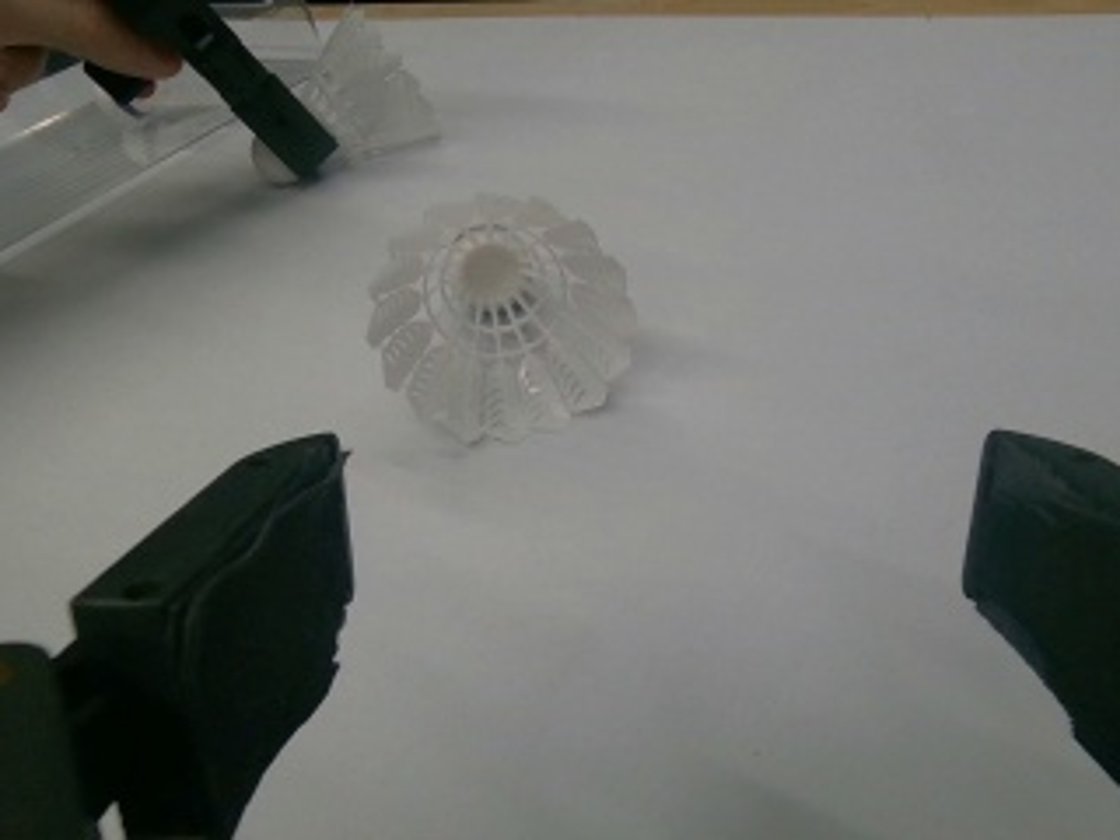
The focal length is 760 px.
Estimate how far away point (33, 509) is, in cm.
21.0
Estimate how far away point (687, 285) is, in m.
0.239
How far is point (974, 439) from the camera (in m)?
0.176
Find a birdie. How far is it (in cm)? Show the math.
Pixel: (498, 341)
Opposite edges: (372, 320), (635, 320)
Size in pixels = 635 - 372 = 263 px
Actual size ≈ 6.5 cm
Depth = focal length × actual size / size in pixels = 760 × 6.5 / 263 = 18.8 cm
